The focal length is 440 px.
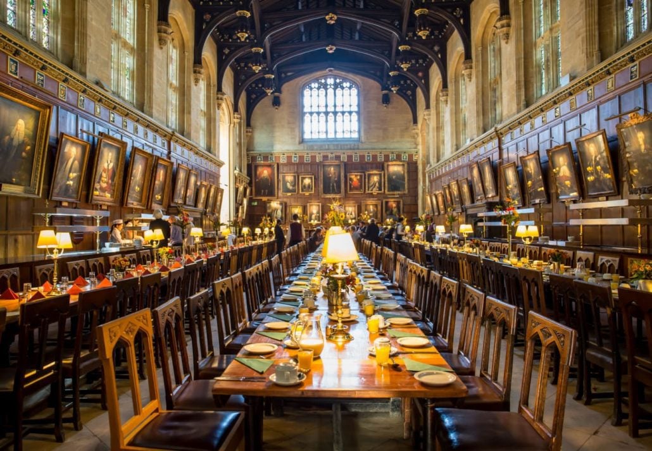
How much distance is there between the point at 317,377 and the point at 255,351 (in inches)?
21.2

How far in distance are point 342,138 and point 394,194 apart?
168 inches

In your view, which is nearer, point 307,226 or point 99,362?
point 99,362

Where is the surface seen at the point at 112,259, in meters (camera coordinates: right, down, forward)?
(-3.18, 0.50, 6.56)

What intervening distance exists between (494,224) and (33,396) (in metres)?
10.9

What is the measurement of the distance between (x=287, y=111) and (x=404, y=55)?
7.79m

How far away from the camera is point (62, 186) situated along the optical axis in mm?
7605

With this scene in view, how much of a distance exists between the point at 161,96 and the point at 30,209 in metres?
6.28

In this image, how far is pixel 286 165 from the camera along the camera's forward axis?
24.1m

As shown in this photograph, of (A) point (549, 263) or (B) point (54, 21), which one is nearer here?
(A) point (549, 263)

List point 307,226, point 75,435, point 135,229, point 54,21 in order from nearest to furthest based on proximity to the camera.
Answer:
point 75,435 → point 54,21 → point 135,229 → point 307,226

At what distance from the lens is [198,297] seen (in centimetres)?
297

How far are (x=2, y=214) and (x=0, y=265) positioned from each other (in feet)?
7.34

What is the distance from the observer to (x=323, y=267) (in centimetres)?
596

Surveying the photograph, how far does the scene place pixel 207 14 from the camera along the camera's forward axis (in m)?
15.0

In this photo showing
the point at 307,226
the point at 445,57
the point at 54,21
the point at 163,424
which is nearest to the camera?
the point at 163,424

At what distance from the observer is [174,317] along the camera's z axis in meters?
2.62

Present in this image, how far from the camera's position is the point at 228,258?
875cm

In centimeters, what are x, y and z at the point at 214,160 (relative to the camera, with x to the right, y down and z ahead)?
(-436, -254, 1716)

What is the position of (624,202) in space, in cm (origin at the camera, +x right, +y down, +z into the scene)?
(449, -35, 662)

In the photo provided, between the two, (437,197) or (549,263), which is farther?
(437,197)

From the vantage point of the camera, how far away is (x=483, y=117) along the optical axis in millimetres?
14070

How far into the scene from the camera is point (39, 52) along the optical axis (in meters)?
6.89
